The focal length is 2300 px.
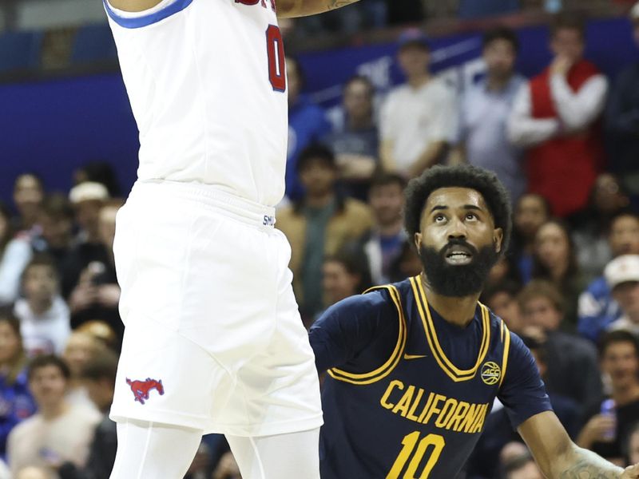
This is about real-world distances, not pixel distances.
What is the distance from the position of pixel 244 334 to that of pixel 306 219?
10.6 m

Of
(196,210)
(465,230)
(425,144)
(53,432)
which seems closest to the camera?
(196,210)

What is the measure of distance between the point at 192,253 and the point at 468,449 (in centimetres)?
266

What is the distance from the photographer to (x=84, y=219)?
61.9 feet

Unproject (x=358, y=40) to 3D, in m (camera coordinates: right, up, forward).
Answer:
(0.32, 1.63, 18.75)

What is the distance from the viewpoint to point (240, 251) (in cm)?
615

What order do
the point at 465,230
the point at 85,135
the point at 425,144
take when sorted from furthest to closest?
the point at 85,135 > the point at 425,144 > the point at 465,230

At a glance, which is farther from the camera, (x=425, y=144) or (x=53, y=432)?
(x=425, y=144)

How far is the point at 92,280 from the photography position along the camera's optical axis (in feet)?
56.5

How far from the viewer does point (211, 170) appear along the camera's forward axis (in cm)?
615

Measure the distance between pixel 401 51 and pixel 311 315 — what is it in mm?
2431

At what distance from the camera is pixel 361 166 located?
693 inches

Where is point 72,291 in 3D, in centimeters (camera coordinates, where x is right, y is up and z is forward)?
(-194, -41, 1805)

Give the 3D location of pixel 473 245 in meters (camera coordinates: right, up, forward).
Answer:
(0.53, -0.02, 7.87)

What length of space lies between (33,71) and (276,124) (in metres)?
14.9

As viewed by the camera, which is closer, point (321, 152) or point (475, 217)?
point (475, 217)

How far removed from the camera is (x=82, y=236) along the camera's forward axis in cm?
1905

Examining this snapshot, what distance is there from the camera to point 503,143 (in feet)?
55.2

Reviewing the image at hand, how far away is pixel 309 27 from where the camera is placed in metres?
19.7

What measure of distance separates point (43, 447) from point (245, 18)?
27.3 ft

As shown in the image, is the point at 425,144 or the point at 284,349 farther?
the point at 425,144

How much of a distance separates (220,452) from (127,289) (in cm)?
723

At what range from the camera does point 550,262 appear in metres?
15.0
